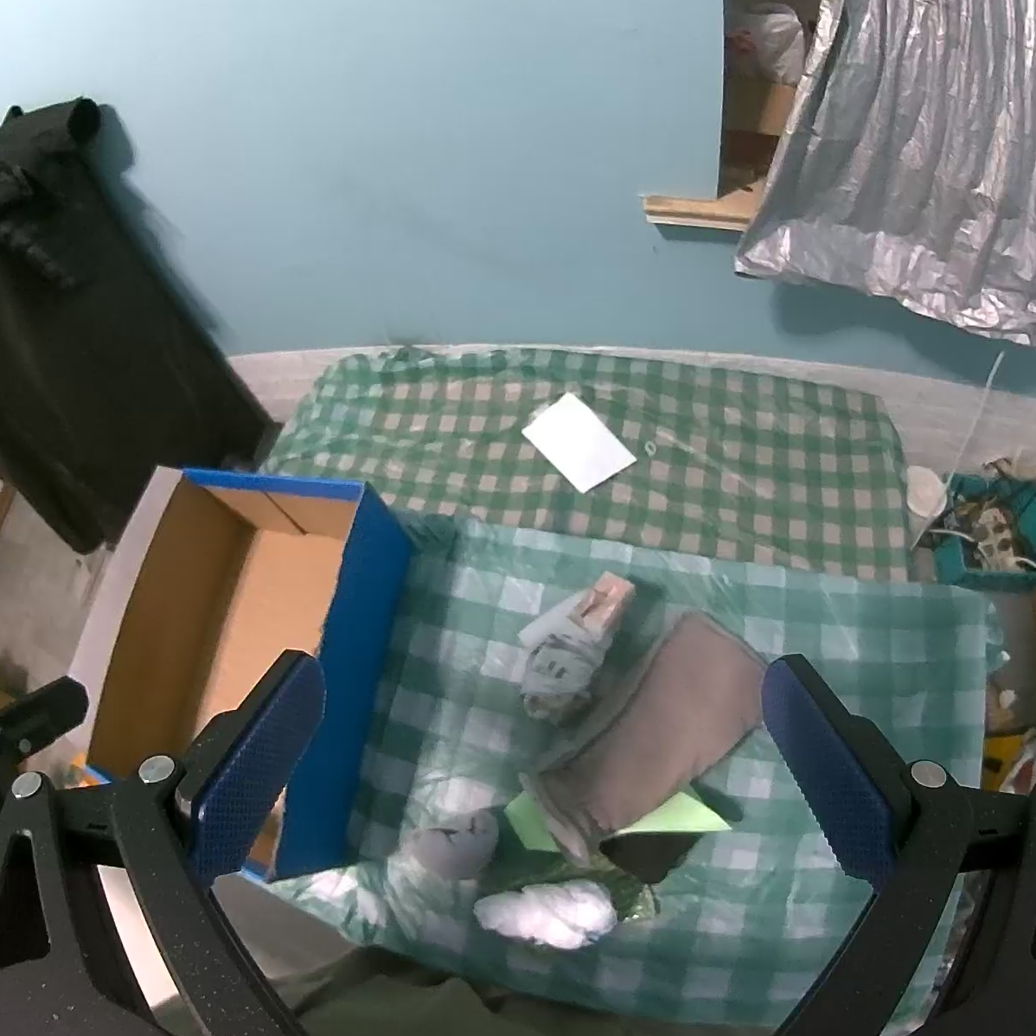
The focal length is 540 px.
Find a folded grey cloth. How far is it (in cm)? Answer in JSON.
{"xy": [667, 719], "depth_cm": 34.4}
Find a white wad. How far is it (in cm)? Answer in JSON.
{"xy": [546, 909], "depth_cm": 27.5}
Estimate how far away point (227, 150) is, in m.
0.62
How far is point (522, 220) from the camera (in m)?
0.73
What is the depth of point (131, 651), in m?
0.36
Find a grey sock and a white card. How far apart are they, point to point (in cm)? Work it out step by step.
Grey sock: at (450, 844), depth ≈ 31.2 cm
White card: at (576, 443), depth ≈ 90.1 cm
Gap in the image plane ≈ 36.3 cm
Depth gap = 90.1 - 31.2 = 58.9 cm
Distance = √(gap in the image plane² + depth gap²) = √(36.3² + 58.9²) = 69.2 cm
